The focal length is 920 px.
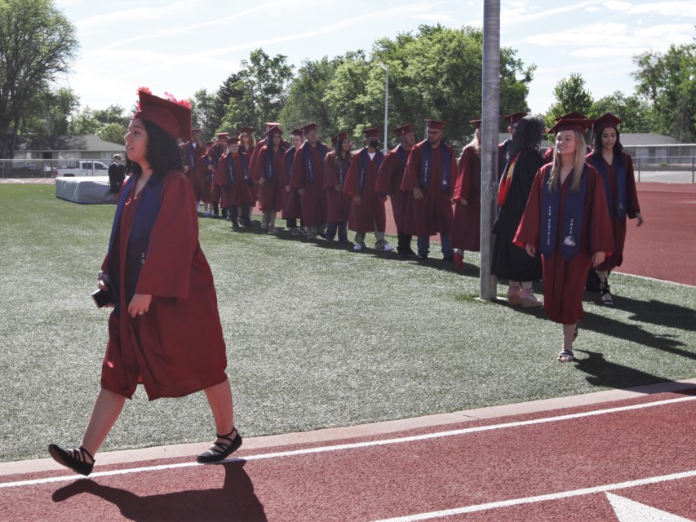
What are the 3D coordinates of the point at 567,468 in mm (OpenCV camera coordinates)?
(1026, 971, 4315)

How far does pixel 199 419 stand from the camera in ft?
17.0

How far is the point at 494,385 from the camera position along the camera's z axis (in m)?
5.96

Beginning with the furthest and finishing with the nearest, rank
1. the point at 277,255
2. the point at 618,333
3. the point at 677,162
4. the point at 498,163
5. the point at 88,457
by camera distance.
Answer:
the point at 677,162, the point at 277,255, the point at 498,163, the point at 618,333, the point at 88,457

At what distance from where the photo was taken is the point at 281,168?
17703 millimetres

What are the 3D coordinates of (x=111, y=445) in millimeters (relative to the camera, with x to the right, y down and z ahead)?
(-1216, 950, 4710)

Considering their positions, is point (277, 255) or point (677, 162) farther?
point (677, 162)

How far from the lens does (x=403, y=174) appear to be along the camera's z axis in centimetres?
1322

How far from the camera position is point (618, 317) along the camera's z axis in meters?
8.51

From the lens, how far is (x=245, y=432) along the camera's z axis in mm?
4981

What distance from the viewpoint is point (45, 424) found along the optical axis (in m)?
5.08

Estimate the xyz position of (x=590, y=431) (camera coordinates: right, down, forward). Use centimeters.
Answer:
(129, 91, 492)

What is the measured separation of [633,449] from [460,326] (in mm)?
3457

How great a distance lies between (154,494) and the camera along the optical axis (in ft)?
13.1

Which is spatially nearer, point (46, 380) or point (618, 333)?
point (46, 380)

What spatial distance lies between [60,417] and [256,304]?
4.07 m

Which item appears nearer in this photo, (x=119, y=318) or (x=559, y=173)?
(x=119, y=318)

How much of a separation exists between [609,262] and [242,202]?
11613 mm

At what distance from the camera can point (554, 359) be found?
22.1 ft

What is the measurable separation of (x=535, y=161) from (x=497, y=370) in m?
2.82

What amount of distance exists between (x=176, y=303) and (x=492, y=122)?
569cm

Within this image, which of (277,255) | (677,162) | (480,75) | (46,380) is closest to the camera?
(46,380)

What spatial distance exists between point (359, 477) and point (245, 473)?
0.54 m
